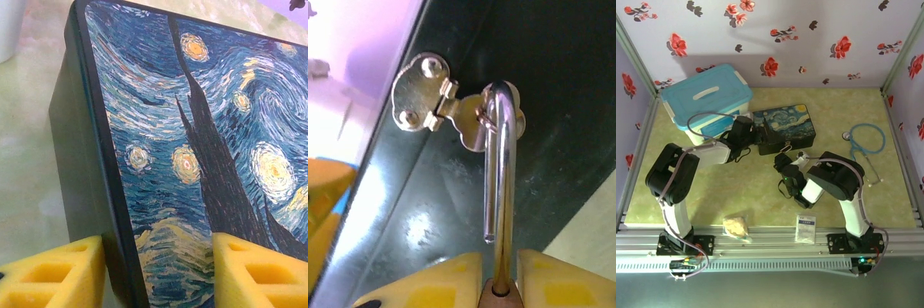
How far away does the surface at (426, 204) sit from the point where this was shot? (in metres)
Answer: Approx. 0.117 metres.
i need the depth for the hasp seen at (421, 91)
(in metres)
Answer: Approx. 0.086 metres.
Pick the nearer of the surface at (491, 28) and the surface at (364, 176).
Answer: The surface at (491, 28).
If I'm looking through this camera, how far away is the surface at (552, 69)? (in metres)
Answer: Approx. 0.085 metres.
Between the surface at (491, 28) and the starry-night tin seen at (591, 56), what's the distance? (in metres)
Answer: Approx. 0.031 metres.
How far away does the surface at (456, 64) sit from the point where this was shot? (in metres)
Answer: Approx. 0.086 metres.
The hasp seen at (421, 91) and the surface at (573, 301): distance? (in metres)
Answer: Approx. 0.065 metres.
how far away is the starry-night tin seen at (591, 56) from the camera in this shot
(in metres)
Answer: Approx. 0.083 metres.
